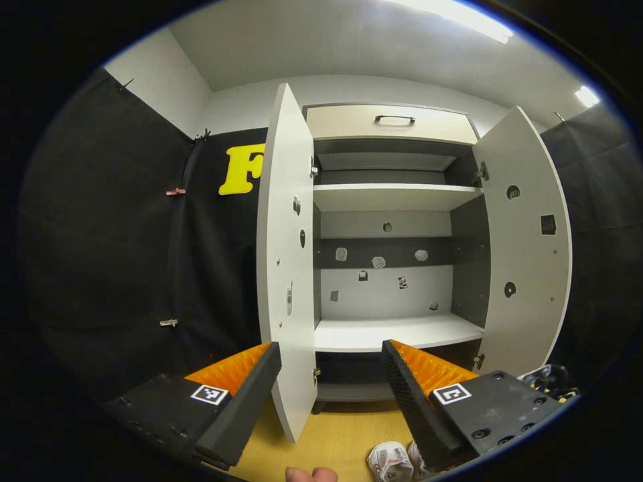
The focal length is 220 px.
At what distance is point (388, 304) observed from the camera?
72.1 cm

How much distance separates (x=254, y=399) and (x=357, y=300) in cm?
69.8

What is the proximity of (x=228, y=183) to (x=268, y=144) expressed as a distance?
0.83 m

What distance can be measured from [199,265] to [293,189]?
2.574 ft

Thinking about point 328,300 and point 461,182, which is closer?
point 461,182

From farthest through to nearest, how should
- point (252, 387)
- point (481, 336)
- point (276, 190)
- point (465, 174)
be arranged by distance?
1. point (465, 174)
2. point (481, 336)
3. point (276, 190)
4. point (252, 387)

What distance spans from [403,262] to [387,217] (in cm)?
19.6

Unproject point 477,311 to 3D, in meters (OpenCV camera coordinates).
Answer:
(0.453, 0.233, 0.470)

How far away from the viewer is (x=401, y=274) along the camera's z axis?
0.73 meters

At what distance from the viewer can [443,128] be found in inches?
18.46

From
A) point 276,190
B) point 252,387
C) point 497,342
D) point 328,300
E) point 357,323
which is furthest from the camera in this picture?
point 328,300

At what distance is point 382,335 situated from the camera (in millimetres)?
532

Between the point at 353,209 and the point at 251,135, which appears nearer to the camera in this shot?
the point at 353,209

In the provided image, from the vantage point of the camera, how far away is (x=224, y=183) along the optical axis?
0.97 metres

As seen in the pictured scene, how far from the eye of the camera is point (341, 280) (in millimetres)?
757

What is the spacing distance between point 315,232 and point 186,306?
761mm

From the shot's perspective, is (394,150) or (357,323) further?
(357,323)

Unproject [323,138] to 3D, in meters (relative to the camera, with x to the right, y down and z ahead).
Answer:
(0.004, -0.318, 0.527)

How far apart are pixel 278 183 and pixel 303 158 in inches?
6.76

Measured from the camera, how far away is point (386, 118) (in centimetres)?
50.0

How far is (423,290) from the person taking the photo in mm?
706

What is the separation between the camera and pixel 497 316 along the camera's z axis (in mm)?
351

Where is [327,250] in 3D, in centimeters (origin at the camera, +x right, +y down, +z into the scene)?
(2.3, 4.0, 77.6)
